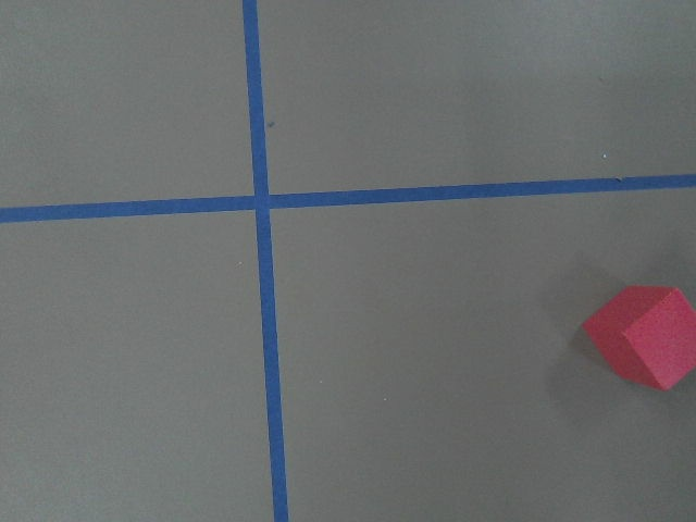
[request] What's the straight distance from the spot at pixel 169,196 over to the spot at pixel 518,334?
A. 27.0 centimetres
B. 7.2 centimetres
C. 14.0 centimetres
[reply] A. 27.0 centimetres
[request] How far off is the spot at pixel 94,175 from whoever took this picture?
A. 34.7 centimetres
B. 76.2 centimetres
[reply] A. 34.7 centimetres
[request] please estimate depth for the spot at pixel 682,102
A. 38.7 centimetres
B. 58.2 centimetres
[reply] A. 38.7 centimetres
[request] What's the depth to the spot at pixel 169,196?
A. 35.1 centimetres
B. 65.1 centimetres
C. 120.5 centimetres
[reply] A. 35.1 centimetres
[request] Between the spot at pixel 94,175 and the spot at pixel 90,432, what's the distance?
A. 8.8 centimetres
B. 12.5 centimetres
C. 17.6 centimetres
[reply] C. 17.6 centimetres
